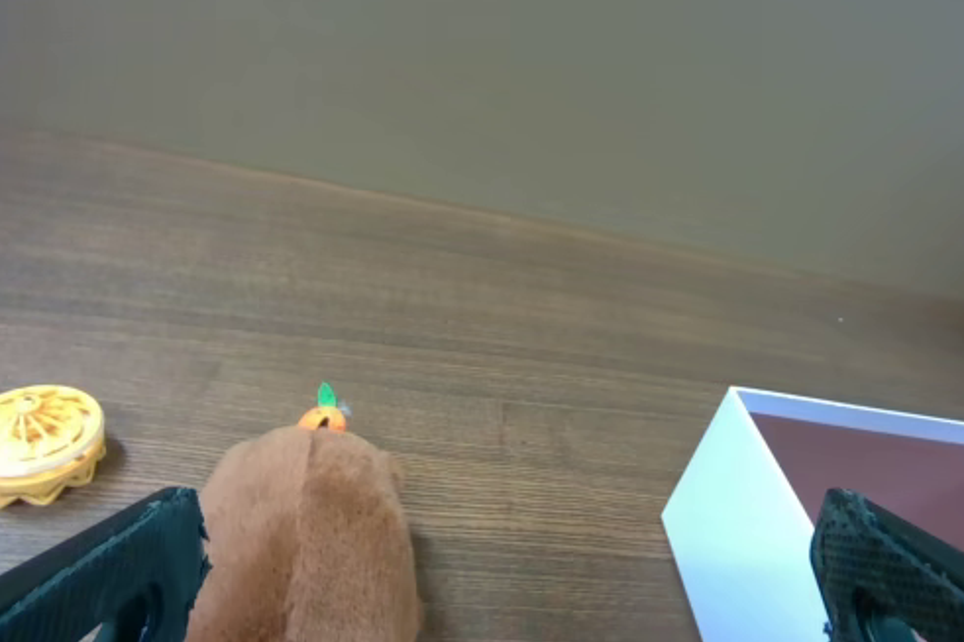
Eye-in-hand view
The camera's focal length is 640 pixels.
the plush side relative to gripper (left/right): left
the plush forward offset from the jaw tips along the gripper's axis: 5.5 cm
